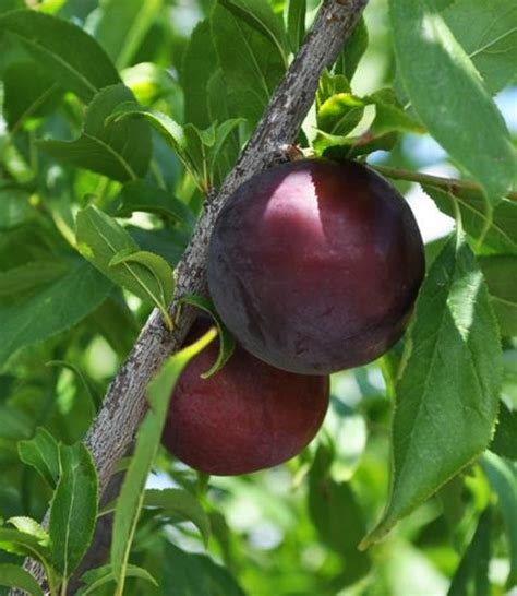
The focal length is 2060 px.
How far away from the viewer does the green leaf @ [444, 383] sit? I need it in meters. Around 0.542 meters.
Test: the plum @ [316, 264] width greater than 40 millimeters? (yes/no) Yes.
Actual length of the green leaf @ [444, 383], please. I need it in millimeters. Around 82 millimeters.
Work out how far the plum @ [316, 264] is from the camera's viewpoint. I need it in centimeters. Around 53.2 centimeters.
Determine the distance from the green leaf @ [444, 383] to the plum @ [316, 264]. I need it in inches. Around 1.8 inches.
